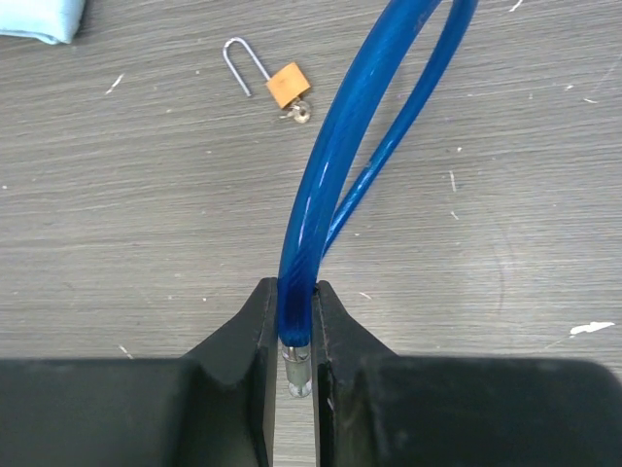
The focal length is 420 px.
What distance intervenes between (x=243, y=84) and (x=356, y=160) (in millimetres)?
115

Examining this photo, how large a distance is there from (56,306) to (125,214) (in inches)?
4.82

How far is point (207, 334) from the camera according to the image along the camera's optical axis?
0.38m

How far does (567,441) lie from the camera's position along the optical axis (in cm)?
3.0

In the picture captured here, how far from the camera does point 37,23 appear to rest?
1.172 feet

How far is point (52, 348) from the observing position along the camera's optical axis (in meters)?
0.41

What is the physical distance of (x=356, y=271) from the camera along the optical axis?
1.143 ft

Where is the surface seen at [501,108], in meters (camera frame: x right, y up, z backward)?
(0.144, 0.094, -0.320)

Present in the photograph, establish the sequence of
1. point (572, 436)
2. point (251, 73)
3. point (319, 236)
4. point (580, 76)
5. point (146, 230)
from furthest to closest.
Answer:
1. point (146, 230)
2. point (251, 73)
3. point (580, 76)
4. point (319, 236)
5. point (572, 436)

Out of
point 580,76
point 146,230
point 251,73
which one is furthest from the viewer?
point 146,230

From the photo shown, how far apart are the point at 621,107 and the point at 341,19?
8.55 inches

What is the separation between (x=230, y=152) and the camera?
1.193 feet

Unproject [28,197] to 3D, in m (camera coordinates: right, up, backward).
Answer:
(-0.280, 0.035, -0.407)

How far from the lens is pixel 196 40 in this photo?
14.34 inches

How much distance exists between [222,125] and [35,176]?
201 mm

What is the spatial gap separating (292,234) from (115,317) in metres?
0.34

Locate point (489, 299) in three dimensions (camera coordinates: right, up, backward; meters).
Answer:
(0.139, -0.051, -0.329)

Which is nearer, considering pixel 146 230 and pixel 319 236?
pixel 319 236

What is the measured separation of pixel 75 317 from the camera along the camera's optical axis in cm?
40.4

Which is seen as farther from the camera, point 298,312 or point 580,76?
point 580,76

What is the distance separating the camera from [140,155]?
0.38 metres

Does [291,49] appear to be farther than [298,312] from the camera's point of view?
Yes

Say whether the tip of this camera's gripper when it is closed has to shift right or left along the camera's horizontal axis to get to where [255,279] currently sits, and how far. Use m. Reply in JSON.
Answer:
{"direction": "left", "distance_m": 0.043}

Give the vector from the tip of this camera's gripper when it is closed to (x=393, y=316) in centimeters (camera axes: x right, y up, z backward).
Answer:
(7.3, -4.8, -19.5)

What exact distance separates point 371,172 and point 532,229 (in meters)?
0.13

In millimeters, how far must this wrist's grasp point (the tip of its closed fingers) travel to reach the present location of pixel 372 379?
110

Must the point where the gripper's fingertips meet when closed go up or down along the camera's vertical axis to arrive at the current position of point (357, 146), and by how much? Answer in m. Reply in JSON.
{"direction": "up", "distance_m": 0.042}
